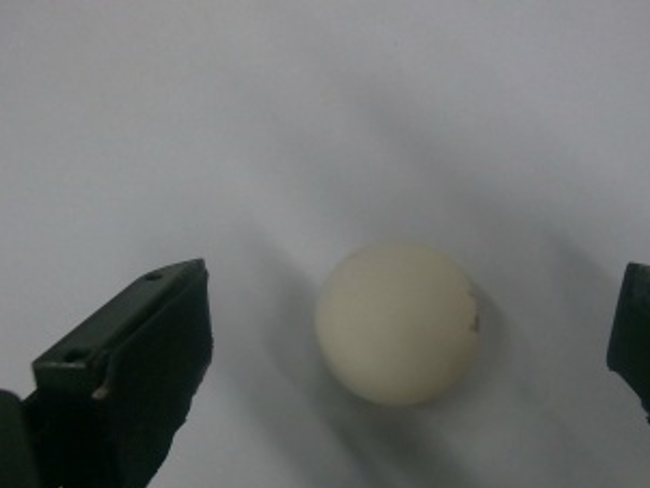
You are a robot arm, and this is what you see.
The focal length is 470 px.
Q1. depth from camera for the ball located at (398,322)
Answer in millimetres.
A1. 104 mm.

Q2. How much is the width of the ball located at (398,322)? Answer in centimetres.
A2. 3.9 cm.

